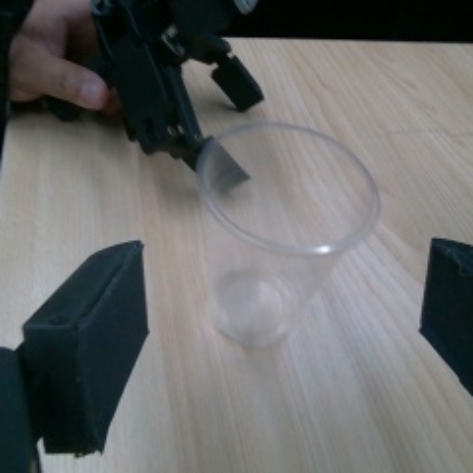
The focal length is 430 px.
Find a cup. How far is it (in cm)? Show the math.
Pixel: (286, 184)
Edge pixels: (283, 125), (298, 313)
Size in pixels = sqrt((298 - 283)**2 + (313 - 125)**2) = 189 px
Real size ~ 8.4 cm
Distance = focal length * real size / size in pixels = 430 * 8.4 / 189 = 19.1 cm
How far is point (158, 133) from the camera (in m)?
0.228
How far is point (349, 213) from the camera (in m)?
0.172
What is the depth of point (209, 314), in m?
0.225
